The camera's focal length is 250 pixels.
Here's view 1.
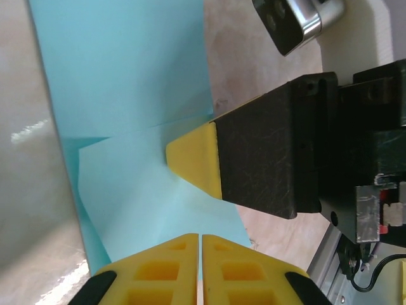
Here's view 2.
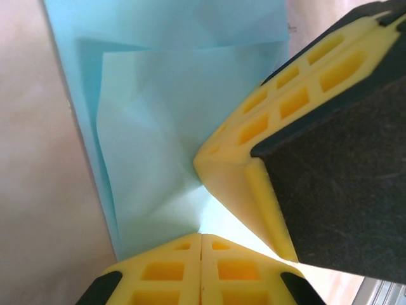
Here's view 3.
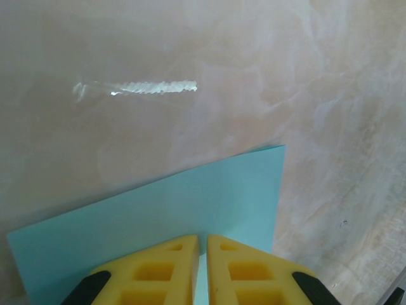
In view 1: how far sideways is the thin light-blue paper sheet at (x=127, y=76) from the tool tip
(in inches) 1.5 in left
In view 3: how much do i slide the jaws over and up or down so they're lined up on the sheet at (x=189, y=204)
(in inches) 0.2 in left / 0.8 in up
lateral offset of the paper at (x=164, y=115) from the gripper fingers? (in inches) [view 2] 0.5 in left
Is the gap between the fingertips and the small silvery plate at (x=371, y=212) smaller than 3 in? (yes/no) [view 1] yes
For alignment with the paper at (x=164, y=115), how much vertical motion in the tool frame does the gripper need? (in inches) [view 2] 1.9 in up
